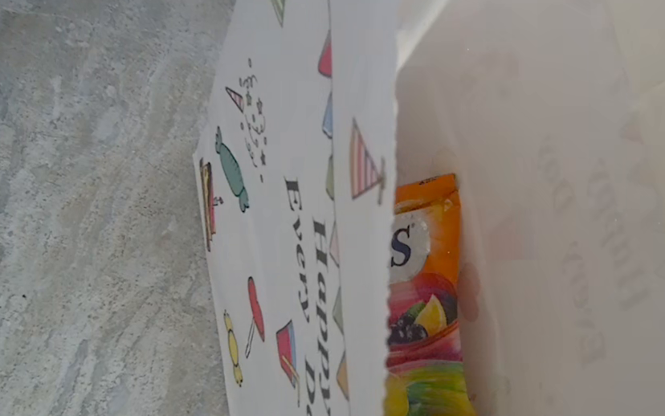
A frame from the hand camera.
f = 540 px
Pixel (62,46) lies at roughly 34.6 centimeters from the camera.
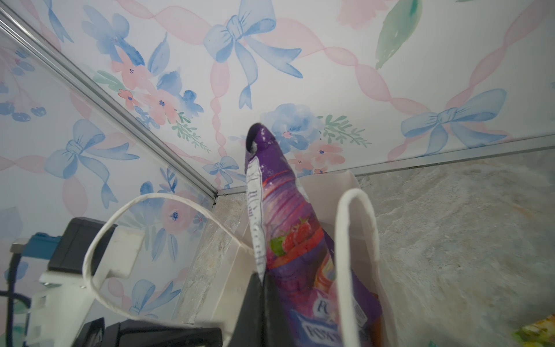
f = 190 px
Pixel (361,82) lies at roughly 35.3 centimeters from the camera.
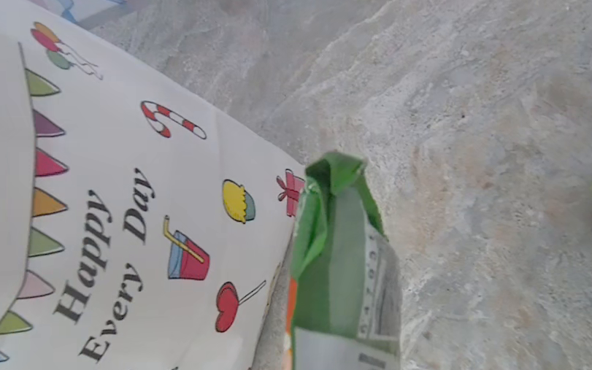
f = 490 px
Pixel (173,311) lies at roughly 24.3 centimeters from the camera.
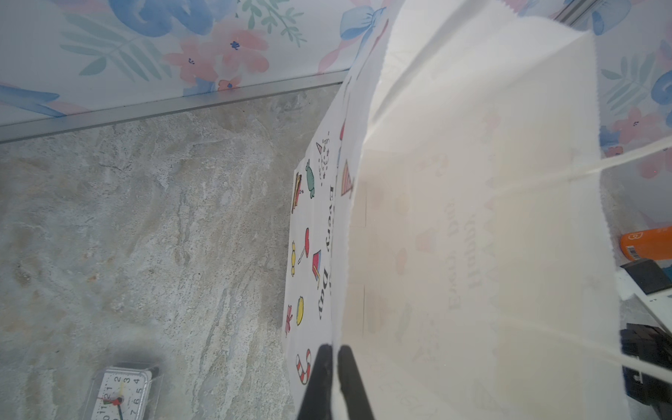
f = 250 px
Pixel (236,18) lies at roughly 34.4 centimeters from the camera.
